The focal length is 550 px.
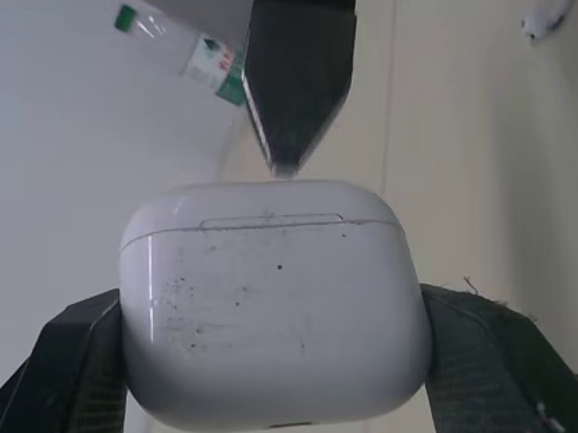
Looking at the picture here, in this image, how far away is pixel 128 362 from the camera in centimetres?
8.3

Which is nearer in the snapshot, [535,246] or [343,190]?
[343,190]

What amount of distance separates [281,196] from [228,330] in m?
0.03

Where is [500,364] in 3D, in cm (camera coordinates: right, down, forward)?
(2.7, 1.9, 7.0)

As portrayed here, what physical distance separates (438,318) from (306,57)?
76mm

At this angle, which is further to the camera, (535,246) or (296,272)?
(535,246)

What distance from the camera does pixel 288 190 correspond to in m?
0.10

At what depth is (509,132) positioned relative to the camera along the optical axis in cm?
26.2

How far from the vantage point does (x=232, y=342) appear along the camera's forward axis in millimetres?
82

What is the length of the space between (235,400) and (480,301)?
40 millimetres

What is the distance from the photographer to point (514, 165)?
0.25m

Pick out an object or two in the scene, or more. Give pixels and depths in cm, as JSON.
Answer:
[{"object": "earbud", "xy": [538, 25], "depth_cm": 27.5}]

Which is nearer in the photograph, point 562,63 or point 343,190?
point 343,190

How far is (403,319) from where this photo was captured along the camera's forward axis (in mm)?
89

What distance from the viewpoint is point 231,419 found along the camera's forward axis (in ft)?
0.27

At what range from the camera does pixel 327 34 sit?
141 mm

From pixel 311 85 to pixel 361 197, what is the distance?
0.05 metres

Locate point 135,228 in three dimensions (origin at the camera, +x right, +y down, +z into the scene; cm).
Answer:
(-2.6, 0.2, 9.2)
